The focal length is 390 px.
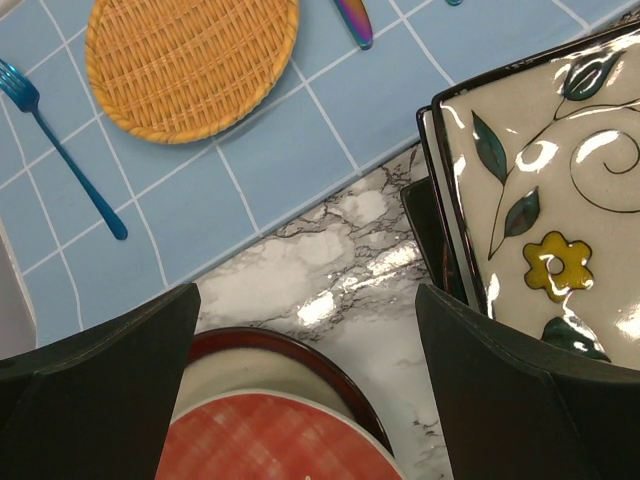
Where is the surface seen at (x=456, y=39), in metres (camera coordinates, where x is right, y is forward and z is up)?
(0.091, 0.264, 0.140)

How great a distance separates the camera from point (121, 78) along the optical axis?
1.012 ft

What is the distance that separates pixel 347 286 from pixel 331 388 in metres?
0.067

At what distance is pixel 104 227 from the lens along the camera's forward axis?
0.319 m

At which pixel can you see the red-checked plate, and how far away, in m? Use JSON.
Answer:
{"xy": [285, 440], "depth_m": 0.242}

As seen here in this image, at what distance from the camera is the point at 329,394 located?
0.832ft

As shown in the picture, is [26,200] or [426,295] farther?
[26,200]

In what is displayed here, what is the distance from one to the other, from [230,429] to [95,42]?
31.4cm

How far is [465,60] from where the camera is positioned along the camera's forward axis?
262mm

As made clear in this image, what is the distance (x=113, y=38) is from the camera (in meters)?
0.314

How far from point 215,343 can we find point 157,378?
16.0cm

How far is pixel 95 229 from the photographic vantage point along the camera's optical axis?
0.321 metres

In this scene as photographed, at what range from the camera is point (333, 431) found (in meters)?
0.228

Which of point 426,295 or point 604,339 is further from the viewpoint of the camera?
point 604,339

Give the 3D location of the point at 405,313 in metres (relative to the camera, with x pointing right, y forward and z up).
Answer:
(0.055, 0.259, -0.045)

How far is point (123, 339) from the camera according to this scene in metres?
0.095

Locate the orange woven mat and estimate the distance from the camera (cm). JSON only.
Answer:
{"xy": [191, 60], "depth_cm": 30.2}

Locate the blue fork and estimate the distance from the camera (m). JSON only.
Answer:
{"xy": [60, 150], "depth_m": 0.333}

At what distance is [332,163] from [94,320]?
0.742 ft

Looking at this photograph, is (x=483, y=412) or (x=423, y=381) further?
(x=423, y=381)
